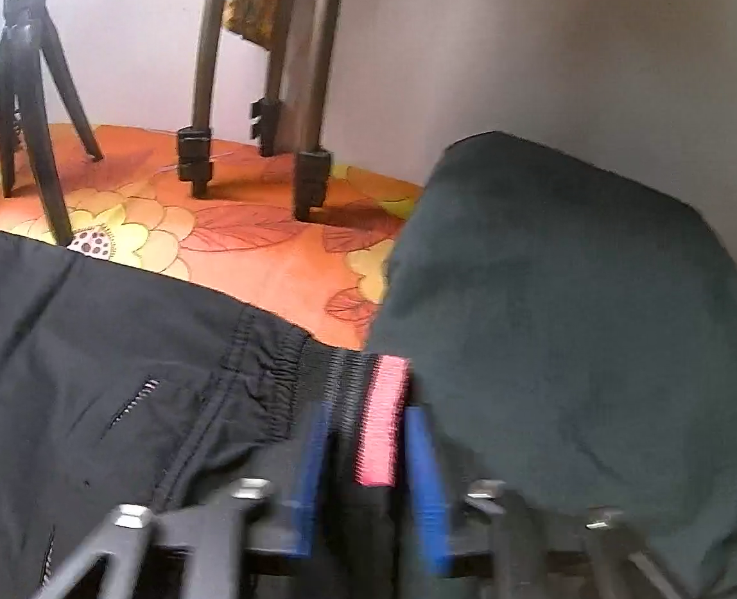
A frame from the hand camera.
### What's the z-distance of the folded dark garment at <569, 345> from the camera? A rough figure will do.
about 6 in

### Camera-to-surface at <199, 90> range? A rough figure will do.
about 8 in

### How far is the pants at <42, 370> from the elastic waistband at <338, 383>? A rough figure will do.
about 5 in

### Compute the depth of the pants at <42, 370> in camera coordinates. A rough figure will do.
about 5 in

### I want to know how far the elastic waistband at <338, 383> is from the camera. A rough figure will do.
about 5 in

### Which object has the greater depth, the surface at <291, 242> or the surface at <40, 344>?
the surface at <291, 242>

### What is the distance between the camera and the pink strip at <382, 415>? A rough figure will do.
about 5 in

